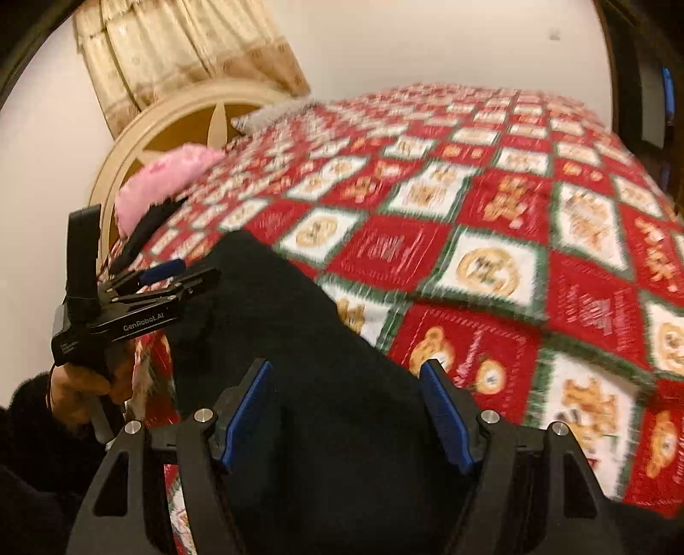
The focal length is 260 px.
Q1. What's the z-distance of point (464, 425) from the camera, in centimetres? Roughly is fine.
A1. 7 cm

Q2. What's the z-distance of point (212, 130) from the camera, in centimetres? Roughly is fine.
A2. 130 cm

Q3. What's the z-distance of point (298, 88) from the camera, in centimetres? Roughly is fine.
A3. 156 cm

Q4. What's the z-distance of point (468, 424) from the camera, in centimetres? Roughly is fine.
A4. 7 cm

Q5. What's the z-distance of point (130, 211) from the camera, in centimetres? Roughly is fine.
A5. 77 cm

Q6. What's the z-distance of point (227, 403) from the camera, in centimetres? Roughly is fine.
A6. 8 cm

